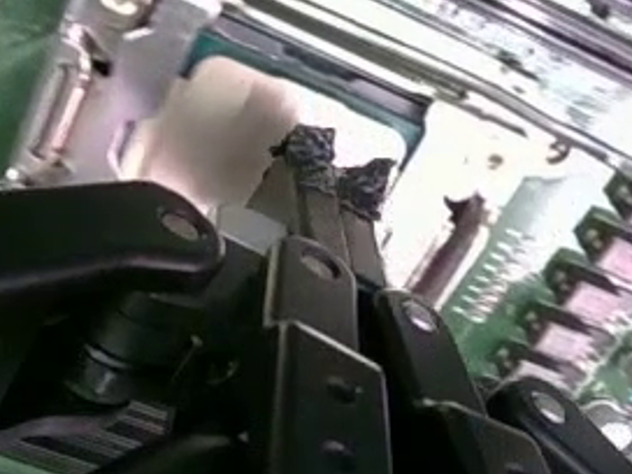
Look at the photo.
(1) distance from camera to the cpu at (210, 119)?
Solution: 156 mm
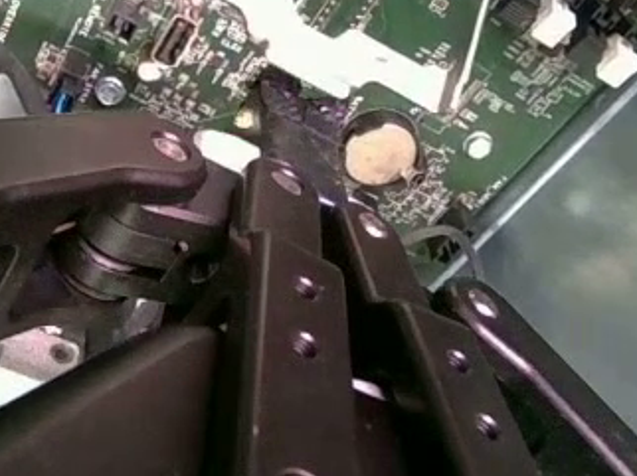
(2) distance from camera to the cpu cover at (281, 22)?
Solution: 136 mm
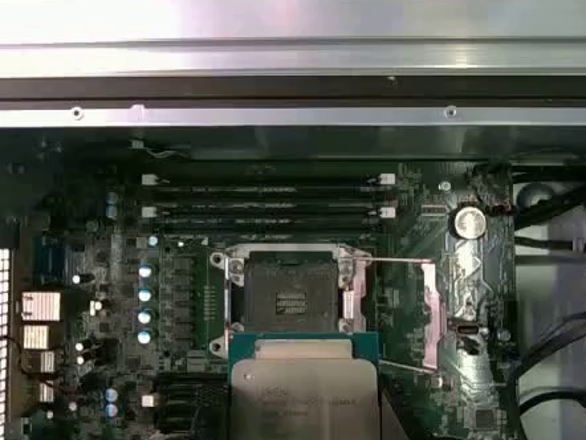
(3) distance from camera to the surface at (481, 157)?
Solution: 331 mm
